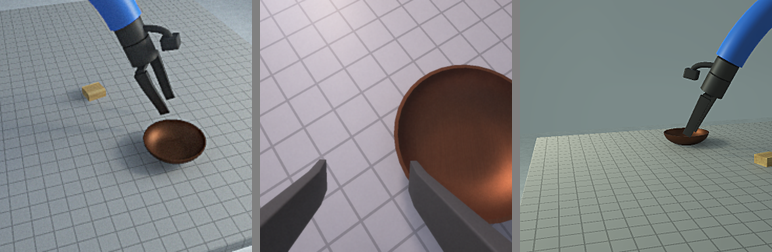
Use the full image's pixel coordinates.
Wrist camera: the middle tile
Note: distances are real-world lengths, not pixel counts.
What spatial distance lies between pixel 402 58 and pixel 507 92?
0.102m

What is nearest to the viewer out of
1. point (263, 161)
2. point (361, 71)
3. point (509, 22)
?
point (263, 161)

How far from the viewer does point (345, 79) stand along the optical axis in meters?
0.200

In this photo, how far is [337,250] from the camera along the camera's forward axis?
160 mm

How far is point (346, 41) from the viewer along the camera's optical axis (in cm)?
21.1

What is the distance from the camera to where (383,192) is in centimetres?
17.6

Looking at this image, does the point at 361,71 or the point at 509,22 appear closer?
the point at 361,71

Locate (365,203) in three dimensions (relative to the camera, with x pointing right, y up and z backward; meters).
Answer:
(-0.017, -0.067, -0.172)

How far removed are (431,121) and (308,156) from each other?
11.9 cm

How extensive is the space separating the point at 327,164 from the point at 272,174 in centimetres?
4.9

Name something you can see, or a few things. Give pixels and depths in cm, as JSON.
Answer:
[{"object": "bowl", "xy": [473, 138], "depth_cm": 19.3}]

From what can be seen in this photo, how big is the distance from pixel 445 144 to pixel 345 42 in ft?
0.481

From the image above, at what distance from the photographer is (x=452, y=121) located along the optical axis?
0.642ft

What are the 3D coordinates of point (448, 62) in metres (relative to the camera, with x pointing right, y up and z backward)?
(0.065, 0.068, -0.218)

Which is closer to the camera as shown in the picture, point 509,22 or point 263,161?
point 263,161

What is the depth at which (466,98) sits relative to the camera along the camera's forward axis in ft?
0.651

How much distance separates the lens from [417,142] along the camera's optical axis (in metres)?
0.185

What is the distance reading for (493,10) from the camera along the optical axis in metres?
0.242
